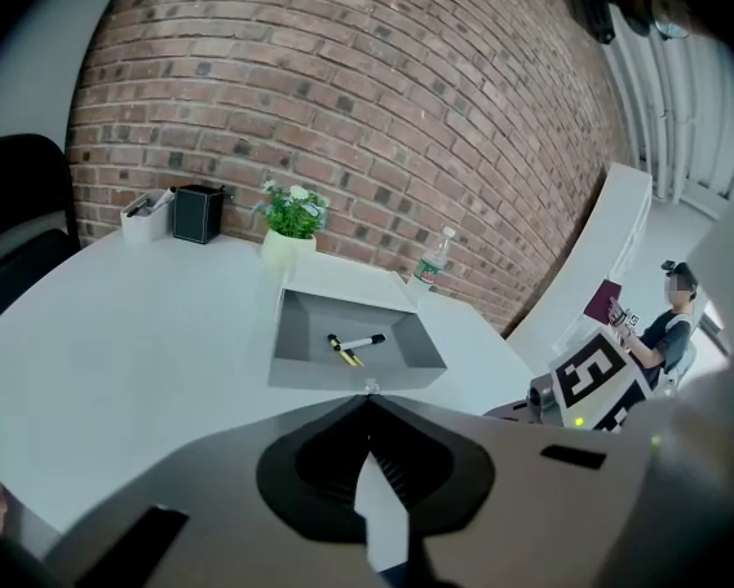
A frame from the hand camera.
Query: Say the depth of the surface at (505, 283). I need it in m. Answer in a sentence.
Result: The camera sees the surface at (505, 283) at a depth of 0.875 m.
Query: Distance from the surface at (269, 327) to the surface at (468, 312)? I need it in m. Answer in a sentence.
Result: The segment joining the surface at (468, 312) and the surface at (269, 327) has a length of 0.701 m.
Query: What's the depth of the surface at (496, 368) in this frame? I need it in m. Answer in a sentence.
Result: The surface at (496, 368) is at a depth of 0.441 m.
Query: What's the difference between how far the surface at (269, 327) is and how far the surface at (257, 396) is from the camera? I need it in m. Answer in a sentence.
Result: The offset in depth of the surface at (269, 327) relative to the surface at (257, 396) is 0.089 m.
